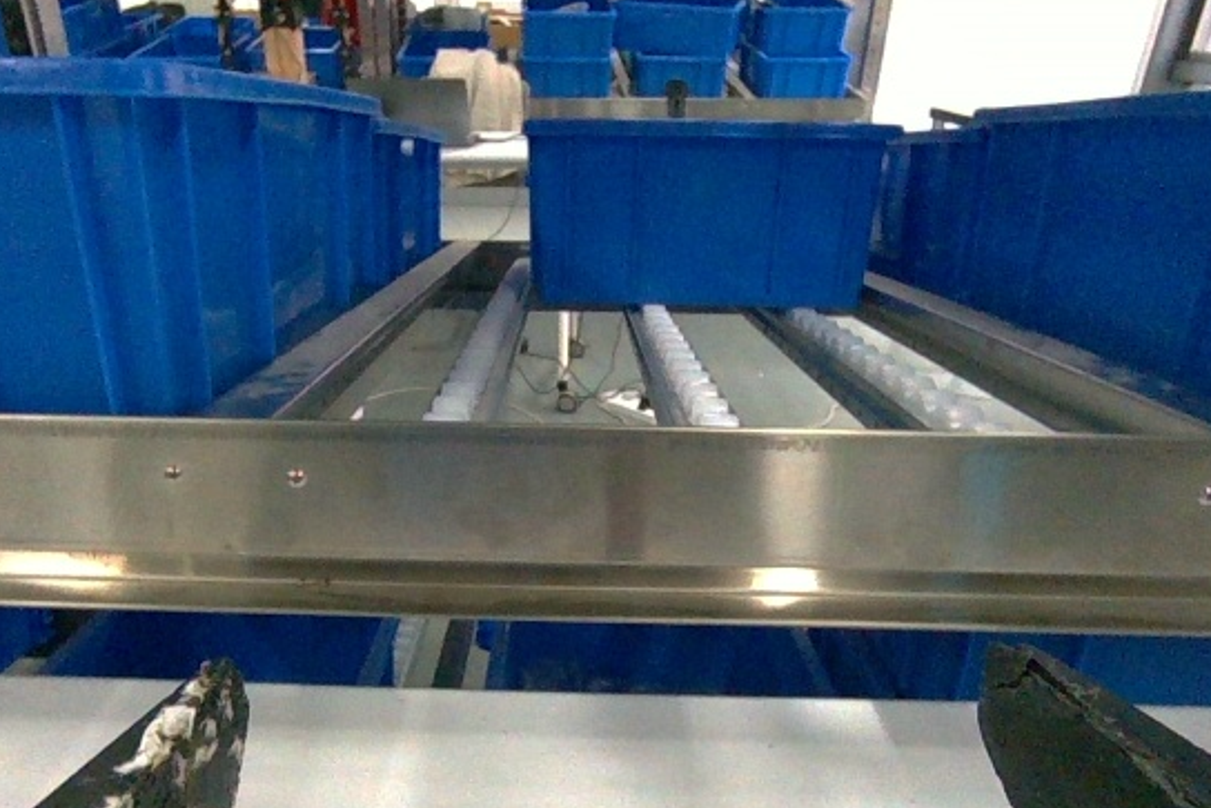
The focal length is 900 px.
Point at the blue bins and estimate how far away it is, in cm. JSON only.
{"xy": [79, 232], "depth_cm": 37.1}
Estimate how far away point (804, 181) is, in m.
0.81
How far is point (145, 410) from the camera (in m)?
0.41
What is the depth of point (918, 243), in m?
0.89
